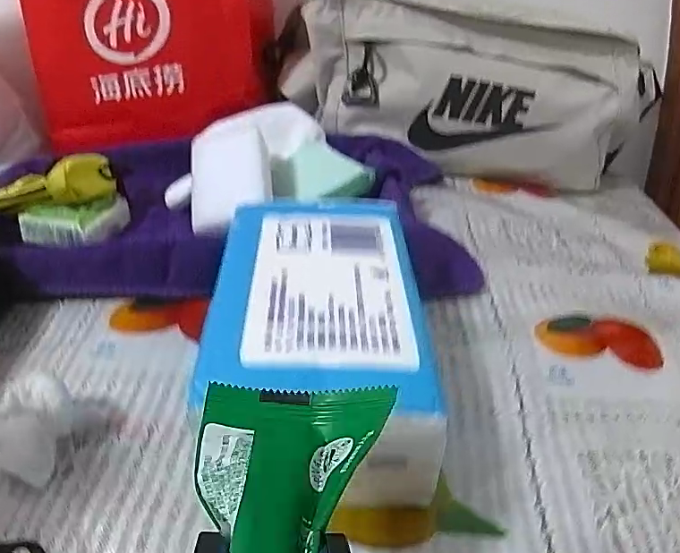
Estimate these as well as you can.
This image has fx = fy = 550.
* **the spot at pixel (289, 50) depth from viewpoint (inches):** 21.5
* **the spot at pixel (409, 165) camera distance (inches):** 18.7
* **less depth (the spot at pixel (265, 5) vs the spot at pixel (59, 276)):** spot at pixel (59, 276)
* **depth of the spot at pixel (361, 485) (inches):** 7.7
